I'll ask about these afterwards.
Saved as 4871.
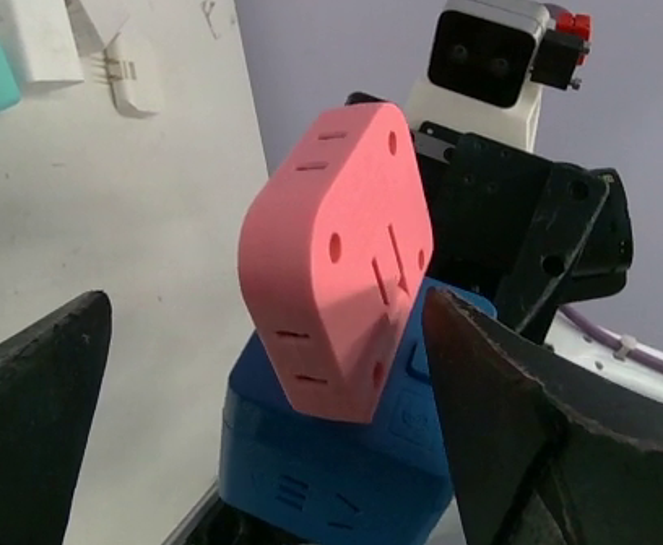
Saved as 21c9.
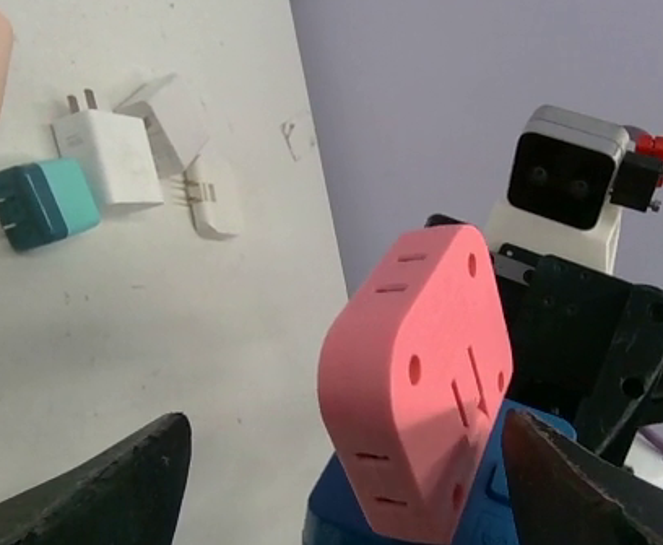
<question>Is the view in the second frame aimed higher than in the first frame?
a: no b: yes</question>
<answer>b: yes</answer>
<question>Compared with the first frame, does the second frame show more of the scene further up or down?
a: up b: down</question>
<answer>a: up</answer>
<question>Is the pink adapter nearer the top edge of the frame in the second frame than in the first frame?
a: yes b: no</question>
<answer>b: no</answer>
